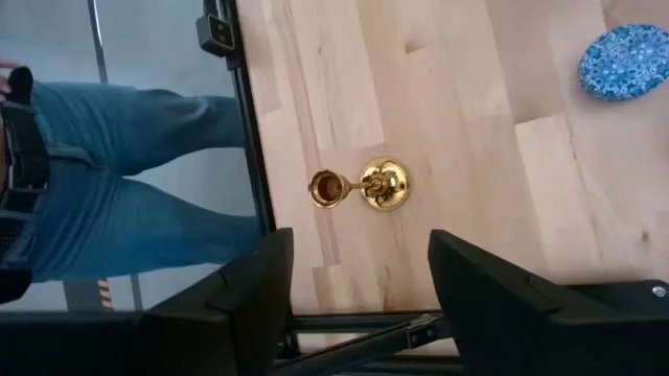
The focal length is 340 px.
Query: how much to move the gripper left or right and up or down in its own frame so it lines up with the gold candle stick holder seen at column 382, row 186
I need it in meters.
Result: right by 0.049 meters, down by 0.092 meters
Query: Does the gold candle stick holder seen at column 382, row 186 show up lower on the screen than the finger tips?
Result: no
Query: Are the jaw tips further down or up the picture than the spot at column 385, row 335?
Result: up
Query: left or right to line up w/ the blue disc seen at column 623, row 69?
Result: right
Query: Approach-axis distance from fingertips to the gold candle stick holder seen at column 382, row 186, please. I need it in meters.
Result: 0.298 meters
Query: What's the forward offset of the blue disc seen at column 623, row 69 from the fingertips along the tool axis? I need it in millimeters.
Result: 206 millimeters
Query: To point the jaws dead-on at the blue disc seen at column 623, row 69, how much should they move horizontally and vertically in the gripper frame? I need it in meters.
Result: right by 0.235 meters, up by 0.049 meters
